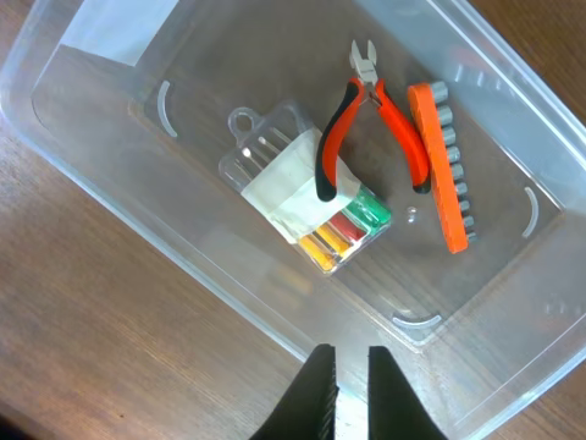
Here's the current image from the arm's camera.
Query: Scanning the photo from top to bottom, do you reach the small packet at (329, 227) before the pliers at (366, 86)? Format: JSON
Result: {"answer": "no"}
Query: If a hook dragged the container at (130, 73) horizontally until it lined up with the picture's centre, would it move right or left? Format: JSON
Result: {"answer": "right"}
